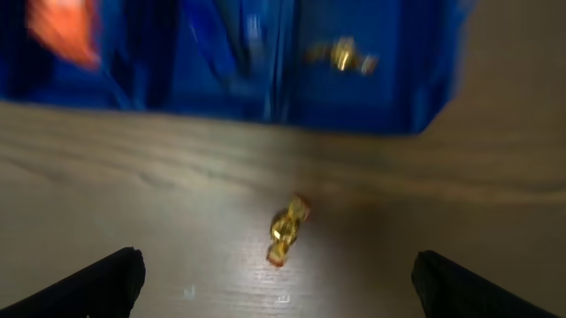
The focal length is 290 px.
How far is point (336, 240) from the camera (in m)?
0.239
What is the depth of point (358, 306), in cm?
23.6
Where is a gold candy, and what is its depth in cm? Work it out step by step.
Position in the image: (292, 216)
Edges: (269, 261), (300, 196)
Apparent size = sqrt((300 - 269)^2 + (261 - 196)^2) = 72 px
Real size ≈ 5.9 cm
Depth = focal length * real size / apparent size = 290 * 5.9 / 72 = 23.8 cm
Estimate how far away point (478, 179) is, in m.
0.240
